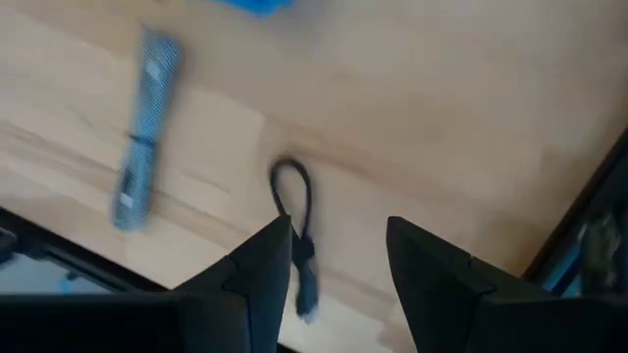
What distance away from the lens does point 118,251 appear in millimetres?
300

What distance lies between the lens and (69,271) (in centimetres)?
31.2

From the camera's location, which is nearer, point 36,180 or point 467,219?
point 467,219

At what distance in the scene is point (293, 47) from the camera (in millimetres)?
214

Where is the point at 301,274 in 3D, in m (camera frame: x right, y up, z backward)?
(-0.008, -0.079, -0.254)

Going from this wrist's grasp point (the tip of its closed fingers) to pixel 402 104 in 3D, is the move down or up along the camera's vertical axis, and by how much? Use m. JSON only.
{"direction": "up", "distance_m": 0.065}

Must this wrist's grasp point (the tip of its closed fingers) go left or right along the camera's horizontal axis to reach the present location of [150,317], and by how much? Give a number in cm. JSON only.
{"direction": "left", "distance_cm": 2.8}

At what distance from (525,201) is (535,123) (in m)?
0.052

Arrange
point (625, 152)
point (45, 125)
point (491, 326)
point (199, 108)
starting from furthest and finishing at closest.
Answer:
point (45, 125)
point (199, 108)
point (625, 152)
point (491, 326)

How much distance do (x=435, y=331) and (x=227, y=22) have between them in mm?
221

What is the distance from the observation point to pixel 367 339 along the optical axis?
0.873 ft

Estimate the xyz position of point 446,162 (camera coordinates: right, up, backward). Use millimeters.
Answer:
(90, 8, -213)

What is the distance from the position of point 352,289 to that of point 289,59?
0.597ft

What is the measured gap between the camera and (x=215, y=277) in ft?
0.210

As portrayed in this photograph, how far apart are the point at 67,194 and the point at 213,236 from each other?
0.150 metres

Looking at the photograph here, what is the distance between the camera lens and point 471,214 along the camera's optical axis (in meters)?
0.219

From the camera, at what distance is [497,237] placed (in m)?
0.219

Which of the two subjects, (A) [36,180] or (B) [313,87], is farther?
(A) [36,180]

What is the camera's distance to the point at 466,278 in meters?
0.065

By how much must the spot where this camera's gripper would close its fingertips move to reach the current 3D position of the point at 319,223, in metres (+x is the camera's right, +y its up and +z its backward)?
(-0.005, -0.019, -0.136)

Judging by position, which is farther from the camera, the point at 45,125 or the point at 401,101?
the point at 45,125

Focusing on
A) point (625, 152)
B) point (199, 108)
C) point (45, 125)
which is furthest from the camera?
point (45, 125)

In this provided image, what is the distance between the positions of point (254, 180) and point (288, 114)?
5.9cm

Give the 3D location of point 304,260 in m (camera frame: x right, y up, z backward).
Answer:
(-0.006, -0.067, -0.250)

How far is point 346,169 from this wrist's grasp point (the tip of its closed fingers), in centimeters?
12.3

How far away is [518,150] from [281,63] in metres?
0.166

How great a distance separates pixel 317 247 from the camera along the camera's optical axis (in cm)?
25.2
